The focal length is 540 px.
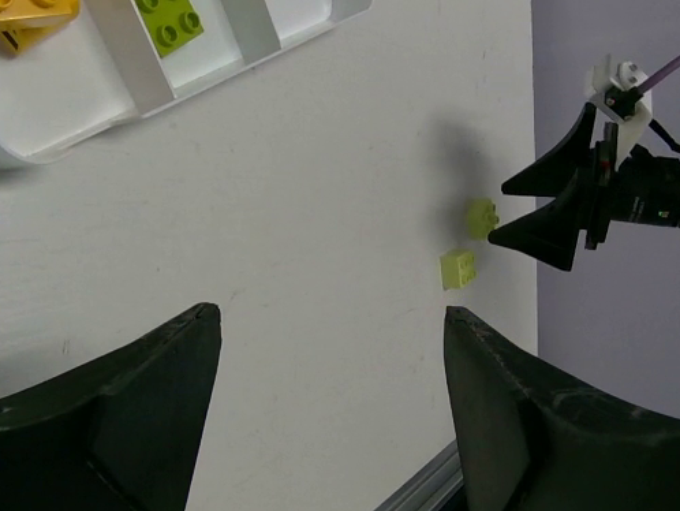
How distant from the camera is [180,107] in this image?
0.936ft

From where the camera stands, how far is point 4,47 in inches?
8.51

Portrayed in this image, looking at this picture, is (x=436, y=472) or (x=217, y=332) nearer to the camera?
(x=217, y=332)

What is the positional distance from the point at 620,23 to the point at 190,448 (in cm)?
78.3

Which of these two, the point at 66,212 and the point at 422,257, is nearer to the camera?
the point at 66,212

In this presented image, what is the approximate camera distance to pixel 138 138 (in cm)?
26.7

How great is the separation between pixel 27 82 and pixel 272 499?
277mm

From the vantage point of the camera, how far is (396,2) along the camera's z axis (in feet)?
1.46

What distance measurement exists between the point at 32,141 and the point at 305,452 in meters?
0.26

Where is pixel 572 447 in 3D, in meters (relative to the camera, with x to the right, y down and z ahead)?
(0.027, 0.023, 0.062)

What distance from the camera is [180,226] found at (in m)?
0.29

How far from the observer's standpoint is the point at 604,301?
75.5 cm

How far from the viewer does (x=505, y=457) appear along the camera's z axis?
88mm

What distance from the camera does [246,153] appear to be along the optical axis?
32.2 cm

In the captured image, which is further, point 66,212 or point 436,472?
point 436,472

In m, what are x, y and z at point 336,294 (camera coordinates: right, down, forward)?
(-0.002, 0.029, 0.395)

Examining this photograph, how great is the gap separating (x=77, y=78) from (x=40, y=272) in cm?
8.7

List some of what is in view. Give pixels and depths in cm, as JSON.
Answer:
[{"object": "tray", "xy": [333, 6], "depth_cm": 37.3}]
